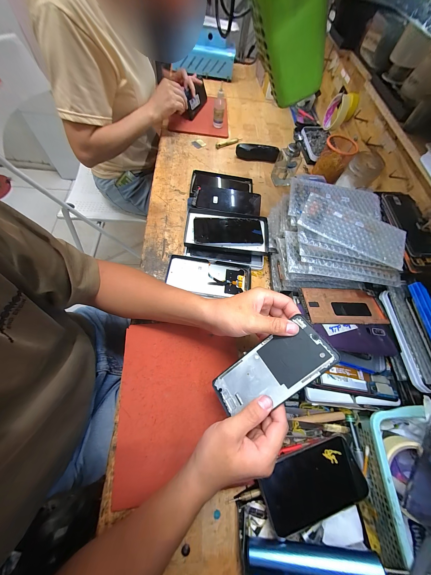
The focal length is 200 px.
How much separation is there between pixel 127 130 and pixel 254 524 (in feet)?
2.83

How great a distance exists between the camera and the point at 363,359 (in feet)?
1.19

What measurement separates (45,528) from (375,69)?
1365mm

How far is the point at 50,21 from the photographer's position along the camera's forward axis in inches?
14.18

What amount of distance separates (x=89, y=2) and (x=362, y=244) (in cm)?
68.5

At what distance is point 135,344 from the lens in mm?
355

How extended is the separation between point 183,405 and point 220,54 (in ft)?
3.51

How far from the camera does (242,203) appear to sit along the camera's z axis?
495 mm

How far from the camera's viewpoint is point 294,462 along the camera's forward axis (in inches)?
11.56

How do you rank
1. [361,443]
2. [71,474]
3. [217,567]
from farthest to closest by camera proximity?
[71,474]
[361,443]
[217,567]

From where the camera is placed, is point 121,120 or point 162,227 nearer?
point 162,227

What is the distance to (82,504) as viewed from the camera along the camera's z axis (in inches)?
24.46

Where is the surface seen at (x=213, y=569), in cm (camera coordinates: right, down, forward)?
(-0.2, 36.6, 25.8)

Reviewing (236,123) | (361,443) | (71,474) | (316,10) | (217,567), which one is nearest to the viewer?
(316,10)

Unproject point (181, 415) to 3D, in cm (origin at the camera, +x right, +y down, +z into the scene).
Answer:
(-5.5, 20.8, 32.2)

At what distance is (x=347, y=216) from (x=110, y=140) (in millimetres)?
601

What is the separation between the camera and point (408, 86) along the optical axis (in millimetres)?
419

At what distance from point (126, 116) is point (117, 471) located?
2.498ft

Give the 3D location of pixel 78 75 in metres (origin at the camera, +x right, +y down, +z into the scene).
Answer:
(-0.290, -0.448, 0.420)

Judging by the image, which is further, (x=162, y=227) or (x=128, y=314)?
(x=162, y=227)

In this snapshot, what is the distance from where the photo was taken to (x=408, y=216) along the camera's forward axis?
0.39 m

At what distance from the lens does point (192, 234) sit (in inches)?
17.69

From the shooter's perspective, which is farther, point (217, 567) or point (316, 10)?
point (217, 567)
